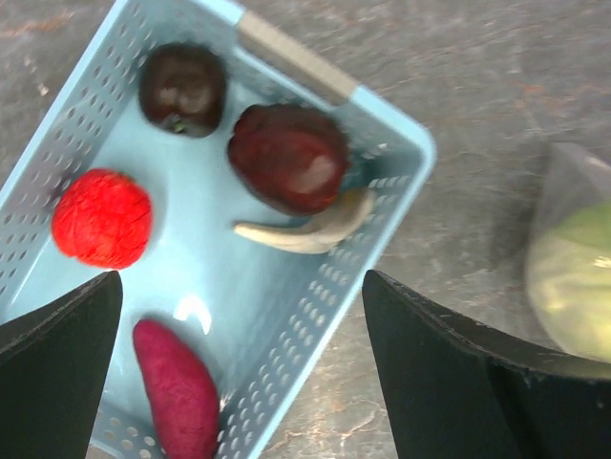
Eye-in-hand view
What is the forward (approach-axis) distance from the jaw tips to the green cabbage near (585, 263)?
Answer:
Only counting the approach direction, the green cabbage near (585, 263) is forward of the fingertip plane by 56 millimetres.
How much lateral travel brings the tool tip in line with the green cabbage near (585, 263)?
Answer:
The horizontal offset in the image from the tool tip to the green cabbage near (585, 263) is 200 millimetres right.
